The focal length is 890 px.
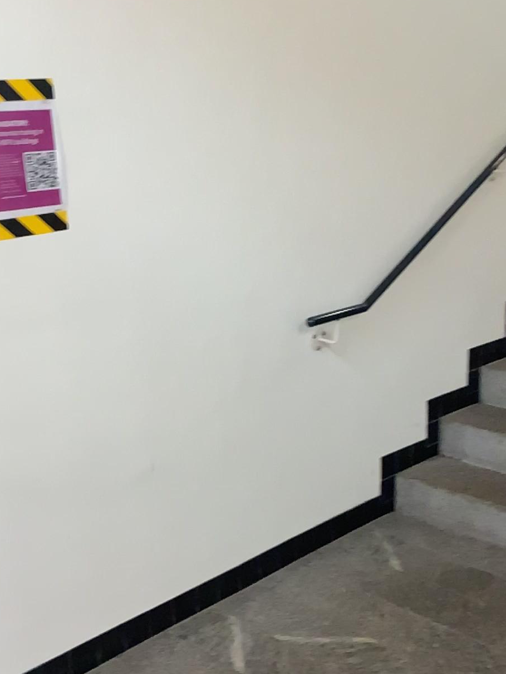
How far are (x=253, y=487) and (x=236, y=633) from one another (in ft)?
1.60

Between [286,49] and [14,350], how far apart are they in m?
1.29

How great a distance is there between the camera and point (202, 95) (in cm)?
257

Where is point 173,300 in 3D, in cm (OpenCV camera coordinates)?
(-23, -11, 260)

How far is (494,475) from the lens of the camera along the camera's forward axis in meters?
3.44

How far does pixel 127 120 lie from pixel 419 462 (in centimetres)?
190

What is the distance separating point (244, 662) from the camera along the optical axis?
8.40 feet

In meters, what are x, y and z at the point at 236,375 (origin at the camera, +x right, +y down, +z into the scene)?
(-0.05, 0.12, 2.83)

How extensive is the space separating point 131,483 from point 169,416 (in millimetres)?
228

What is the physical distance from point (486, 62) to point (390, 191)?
2.52 feet

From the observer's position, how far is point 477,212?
12.3 ft

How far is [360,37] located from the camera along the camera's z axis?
3.04m

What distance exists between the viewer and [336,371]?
3205mm

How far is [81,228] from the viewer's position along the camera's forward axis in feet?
7.67

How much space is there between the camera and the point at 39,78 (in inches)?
85.8

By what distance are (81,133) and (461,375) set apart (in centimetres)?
217

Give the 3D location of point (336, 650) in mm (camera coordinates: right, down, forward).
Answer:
(247, 930, 2616)

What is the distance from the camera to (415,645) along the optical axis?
2635 millimetres
